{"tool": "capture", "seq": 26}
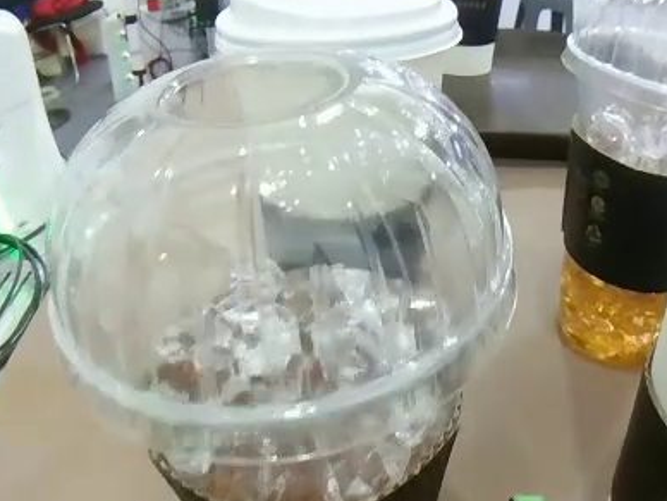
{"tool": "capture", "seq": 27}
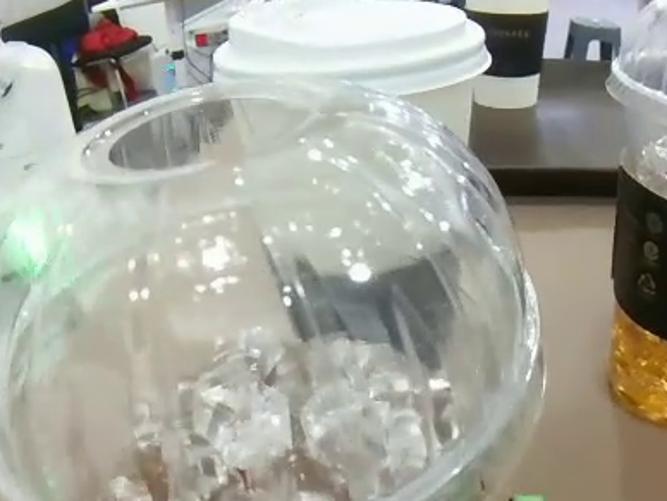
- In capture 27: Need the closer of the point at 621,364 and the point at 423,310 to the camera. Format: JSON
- {"result": "point at 423,310"}
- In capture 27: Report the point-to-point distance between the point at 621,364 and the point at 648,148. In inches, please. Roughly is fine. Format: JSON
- {"result_in": 4}
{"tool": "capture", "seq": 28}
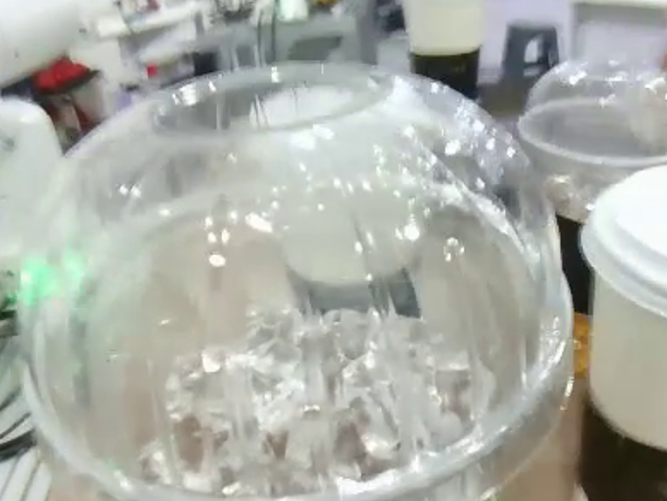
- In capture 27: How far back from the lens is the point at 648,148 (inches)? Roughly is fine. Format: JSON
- {"result_in": 7}
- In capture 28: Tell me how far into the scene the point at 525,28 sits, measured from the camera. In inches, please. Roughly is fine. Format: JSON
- {"result_in": 128}
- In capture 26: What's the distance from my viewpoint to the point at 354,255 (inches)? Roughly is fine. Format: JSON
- {"result_in": 4}
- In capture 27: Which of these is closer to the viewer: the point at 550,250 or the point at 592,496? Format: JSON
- {"result": "point at 592,496"}
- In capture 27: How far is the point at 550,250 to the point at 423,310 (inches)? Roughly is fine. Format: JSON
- {"result_in": 12}
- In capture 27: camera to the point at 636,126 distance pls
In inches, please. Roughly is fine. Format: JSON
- {"result_in": 7}
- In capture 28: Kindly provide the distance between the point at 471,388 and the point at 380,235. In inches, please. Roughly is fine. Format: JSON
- {"result_in": 1}
